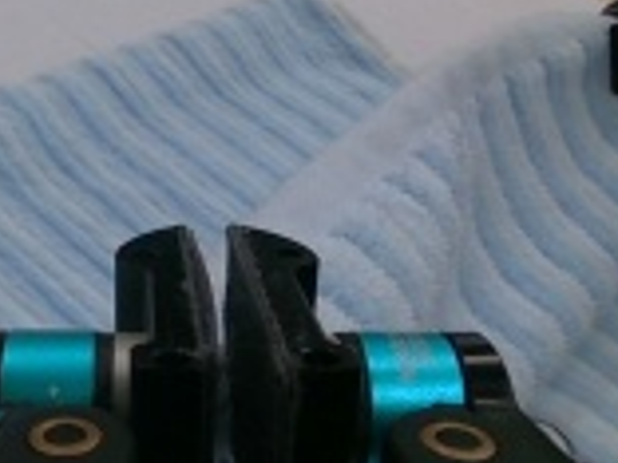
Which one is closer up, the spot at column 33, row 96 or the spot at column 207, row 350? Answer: spot at column 207, row 350
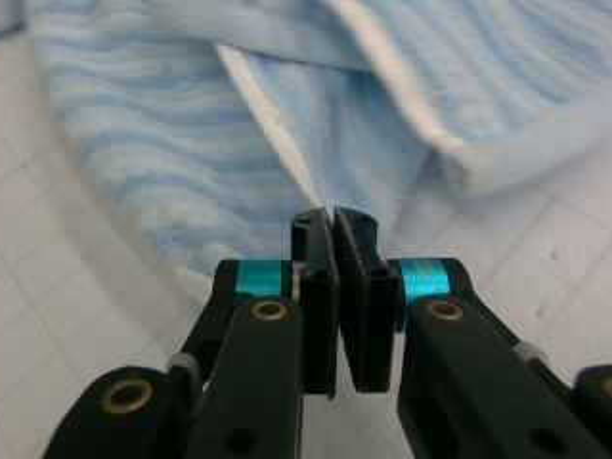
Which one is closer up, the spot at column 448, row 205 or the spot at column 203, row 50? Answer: spot at column 448, row 205
